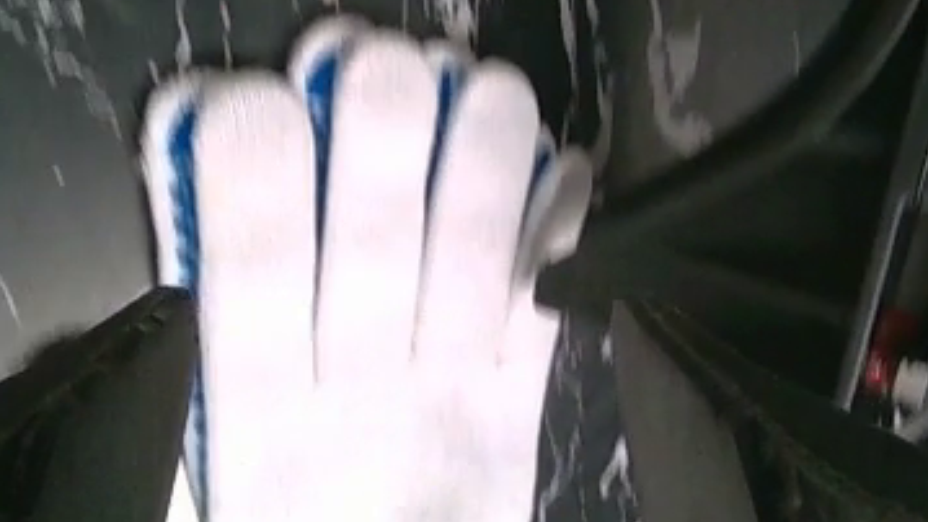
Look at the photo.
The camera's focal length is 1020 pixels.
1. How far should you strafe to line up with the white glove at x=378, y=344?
Should be 0.7cm left.
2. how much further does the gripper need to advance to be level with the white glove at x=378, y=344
5.2cm forward.
